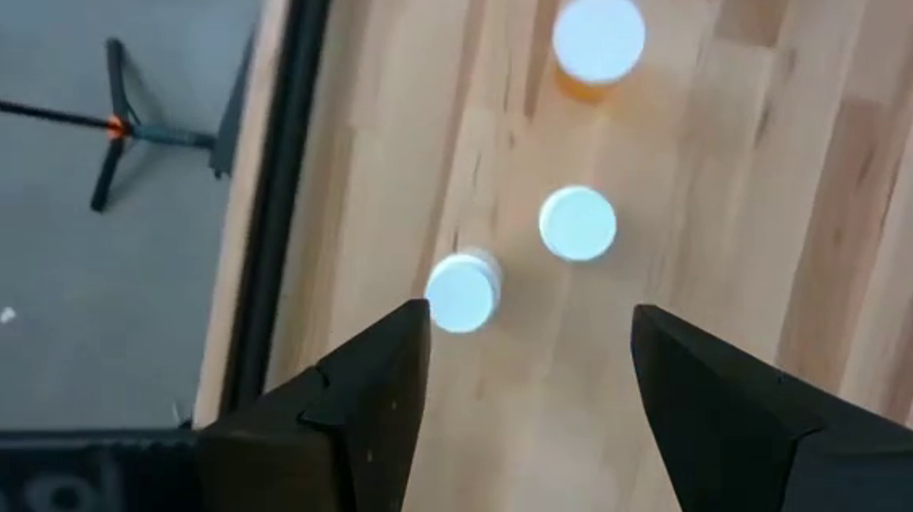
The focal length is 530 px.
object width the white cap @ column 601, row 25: 4.6 centimeters
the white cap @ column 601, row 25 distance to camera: 25.5 centimeters
